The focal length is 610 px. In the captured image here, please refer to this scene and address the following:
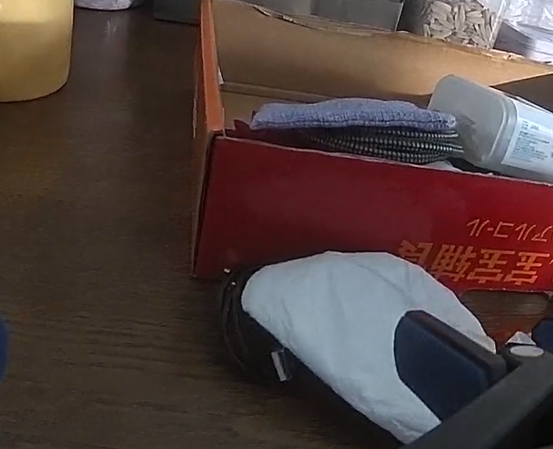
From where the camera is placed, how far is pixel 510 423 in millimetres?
78

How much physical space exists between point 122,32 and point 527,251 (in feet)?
1.351

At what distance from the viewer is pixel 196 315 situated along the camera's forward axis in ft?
0.823

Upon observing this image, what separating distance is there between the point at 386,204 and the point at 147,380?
118 mm

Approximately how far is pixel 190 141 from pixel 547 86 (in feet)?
1.035

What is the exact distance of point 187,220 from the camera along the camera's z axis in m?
0.306

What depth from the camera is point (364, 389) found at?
20.7 centimetres

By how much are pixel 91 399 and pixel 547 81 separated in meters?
0.444

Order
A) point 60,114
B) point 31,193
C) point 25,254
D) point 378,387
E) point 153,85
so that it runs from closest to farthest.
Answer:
point 378,387
point 25,254
point 31,193
point 60,114
point 153,85

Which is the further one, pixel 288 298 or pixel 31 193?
pixel 31 193

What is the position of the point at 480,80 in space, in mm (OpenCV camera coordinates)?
(170, -114, 472)

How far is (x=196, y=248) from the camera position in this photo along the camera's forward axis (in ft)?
0.848

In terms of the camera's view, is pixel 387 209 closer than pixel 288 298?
No

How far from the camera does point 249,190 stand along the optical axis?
24.2 centimetres

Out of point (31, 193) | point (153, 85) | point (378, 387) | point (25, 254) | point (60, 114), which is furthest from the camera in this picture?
point (153, 85)

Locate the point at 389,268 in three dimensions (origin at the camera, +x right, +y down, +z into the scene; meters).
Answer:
(0.047, 0.019, 0.250)

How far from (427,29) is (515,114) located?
1.129 feet

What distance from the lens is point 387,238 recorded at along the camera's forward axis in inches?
10.34

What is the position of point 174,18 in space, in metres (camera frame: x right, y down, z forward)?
(-0.103, -0.211, 0.592)

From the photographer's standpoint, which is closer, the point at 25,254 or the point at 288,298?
the point at 288,298

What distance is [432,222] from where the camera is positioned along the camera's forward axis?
0.260 meters

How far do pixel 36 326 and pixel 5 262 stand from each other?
0.043 metres

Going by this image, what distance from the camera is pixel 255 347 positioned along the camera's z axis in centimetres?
22.2
